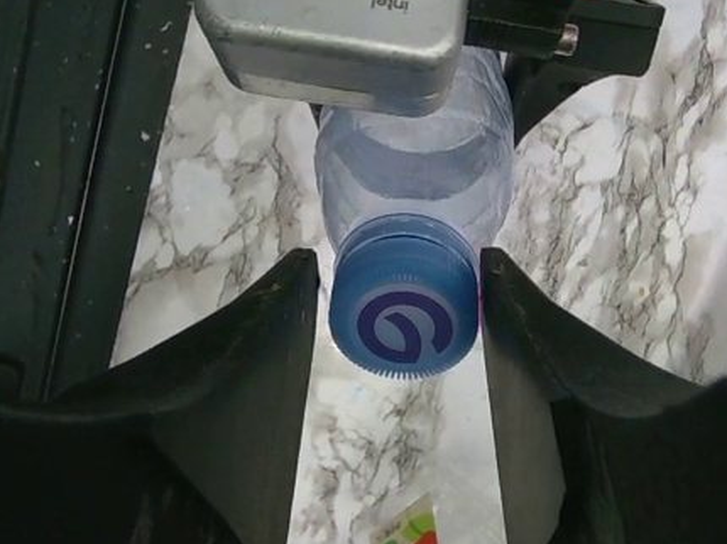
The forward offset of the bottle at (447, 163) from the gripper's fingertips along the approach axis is 3.3 cm.
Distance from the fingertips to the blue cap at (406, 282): 2.0 cm.
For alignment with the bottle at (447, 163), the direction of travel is right.
